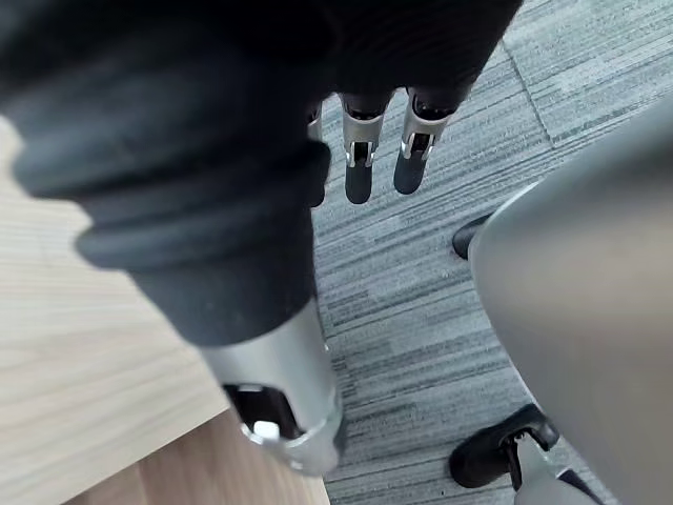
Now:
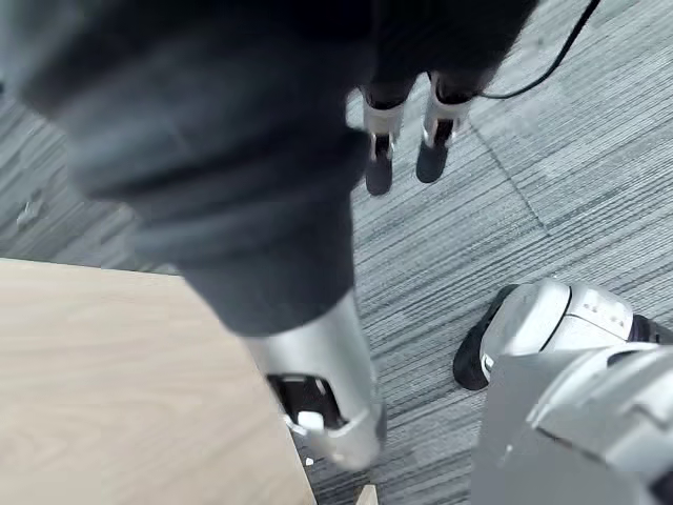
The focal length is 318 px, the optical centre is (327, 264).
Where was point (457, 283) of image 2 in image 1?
[457, 190]
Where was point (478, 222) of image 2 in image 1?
[487, 131]
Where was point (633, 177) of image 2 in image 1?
[643, 98]
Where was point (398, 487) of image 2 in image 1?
[371, 373]
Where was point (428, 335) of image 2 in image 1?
[421, 238]
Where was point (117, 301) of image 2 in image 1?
hidden
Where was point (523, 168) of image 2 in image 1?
[539, 80]
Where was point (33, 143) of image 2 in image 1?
hidden
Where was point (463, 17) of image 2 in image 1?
on the gripper
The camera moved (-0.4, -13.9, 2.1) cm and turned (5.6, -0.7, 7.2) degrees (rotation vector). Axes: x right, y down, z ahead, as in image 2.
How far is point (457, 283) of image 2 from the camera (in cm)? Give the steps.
In image 1: (457, 190)
Lens distortion: small
Corrected for the turn = (457, 190) rotated by (-5.6, 0.7, -7.2) degrees = (451, 206)
Parallax in y = 206 - 283 = -77 px
Pixels from centre = 206 - 264 = -58 px
Depth = (focal length * move down - pixels from centre * move ahead) / parallax = (318 * (-13.9) - (-58) * 2.1) / (-77) = (-4420.2 - (-121.8)) / (-77) = -4298.4 / (-77) = 55.8 cm
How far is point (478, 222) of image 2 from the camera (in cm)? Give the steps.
In image 1: (487, 131)
Lens distortion: small
Corrected for the turn = (487, 131) rotated by (-5.6, 0.7, -7.2) degrees = (470, 147)
Parallax in y = 147 - 222 = -75 px
Pixels from centre = 147 - 264 = -117 px
Depth = (focal length * move down - pixels from centre * move ahead) / parallax = (318 * (-13.9) - (-117) * 2.1) / (-75) = (-4420.2 - (-245.7)) / (-75) = -4174.5 / (-75) = 55.7 cm
